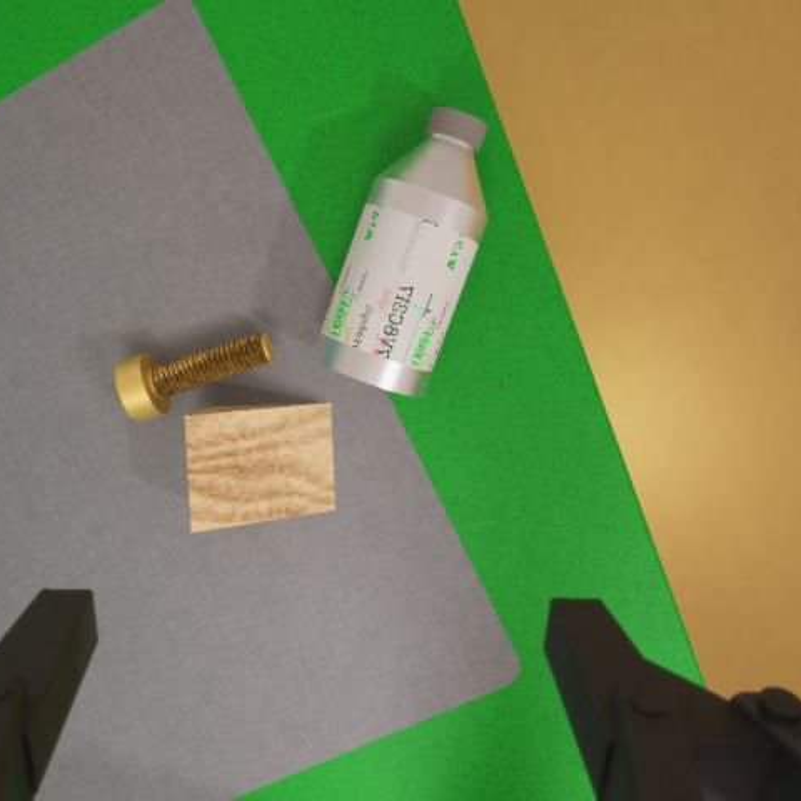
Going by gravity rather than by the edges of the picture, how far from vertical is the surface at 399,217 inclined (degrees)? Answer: 73°
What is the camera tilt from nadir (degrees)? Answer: 6°
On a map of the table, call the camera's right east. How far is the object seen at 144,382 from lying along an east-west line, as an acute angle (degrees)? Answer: 17°
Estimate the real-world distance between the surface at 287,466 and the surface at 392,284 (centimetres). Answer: 13.0 cm
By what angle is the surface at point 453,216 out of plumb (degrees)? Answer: 61°
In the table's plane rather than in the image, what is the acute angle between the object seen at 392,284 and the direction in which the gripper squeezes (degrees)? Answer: 71°
